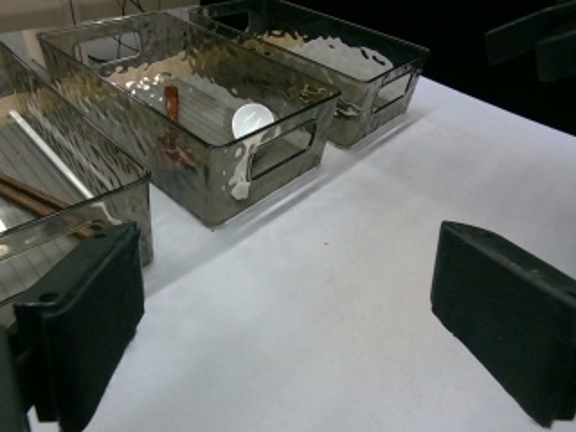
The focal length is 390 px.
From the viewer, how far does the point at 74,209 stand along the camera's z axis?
0.193 m

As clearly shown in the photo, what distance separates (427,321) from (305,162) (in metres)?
0.170

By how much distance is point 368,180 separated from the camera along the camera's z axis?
1.269 feet

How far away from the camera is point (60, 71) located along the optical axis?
1.158 ft

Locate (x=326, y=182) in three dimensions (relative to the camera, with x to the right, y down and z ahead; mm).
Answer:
(36, -32, 373)

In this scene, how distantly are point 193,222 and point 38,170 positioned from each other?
0.484 ft

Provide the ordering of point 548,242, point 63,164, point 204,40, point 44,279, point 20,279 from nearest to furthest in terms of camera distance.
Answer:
point 44,279 < point 20,279 < point 63,164 < point 548,242 < point 204,40

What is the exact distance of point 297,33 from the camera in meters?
0.558

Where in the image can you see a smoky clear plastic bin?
(2,243)

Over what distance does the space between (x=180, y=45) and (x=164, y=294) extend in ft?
1.142

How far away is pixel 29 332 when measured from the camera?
0.198 feet

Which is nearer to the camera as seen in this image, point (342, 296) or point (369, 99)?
point (342, 296)

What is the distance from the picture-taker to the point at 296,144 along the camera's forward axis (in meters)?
0.407

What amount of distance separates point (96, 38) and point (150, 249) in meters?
0.276

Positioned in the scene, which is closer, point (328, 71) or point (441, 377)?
point (441, 377)

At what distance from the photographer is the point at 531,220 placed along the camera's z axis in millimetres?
380

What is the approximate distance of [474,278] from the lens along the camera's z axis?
83 millimetres

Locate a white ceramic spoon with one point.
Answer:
(252, 121)

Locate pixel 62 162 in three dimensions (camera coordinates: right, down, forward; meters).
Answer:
(-0.198, -0.047, 0.324)
